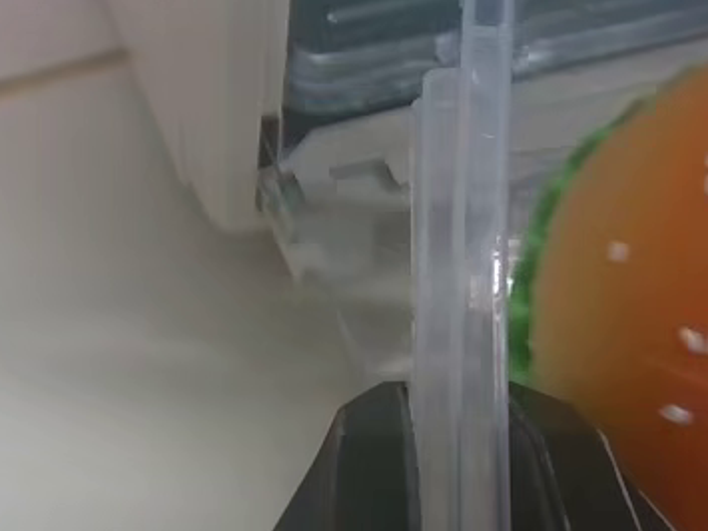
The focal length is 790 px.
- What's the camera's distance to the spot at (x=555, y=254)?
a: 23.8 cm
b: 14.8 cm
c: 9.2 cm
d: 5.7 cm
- c
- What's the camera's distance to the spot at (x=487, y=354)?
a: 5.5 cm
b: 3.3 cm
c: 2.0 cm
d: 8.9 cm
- d
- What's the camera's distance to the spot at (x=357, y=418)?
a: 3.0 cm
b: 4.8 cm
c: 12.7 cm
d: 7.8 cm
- d
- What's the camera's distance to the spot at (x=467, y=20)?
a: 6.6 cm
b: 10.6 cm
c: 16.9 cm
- b
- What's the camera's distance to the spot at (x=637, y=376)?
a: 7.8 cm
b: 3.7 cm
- a
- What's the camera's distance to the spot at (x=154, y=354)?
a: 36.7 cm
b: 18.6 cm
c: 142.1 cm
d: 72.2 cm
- b
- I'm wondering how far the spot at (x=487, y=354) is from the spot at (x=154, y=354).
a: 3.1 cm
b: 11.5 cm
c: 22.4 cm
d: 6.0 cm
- b
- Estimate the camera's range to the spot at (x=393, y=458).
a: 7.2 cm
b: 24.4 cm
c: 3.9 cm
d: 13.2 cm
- a
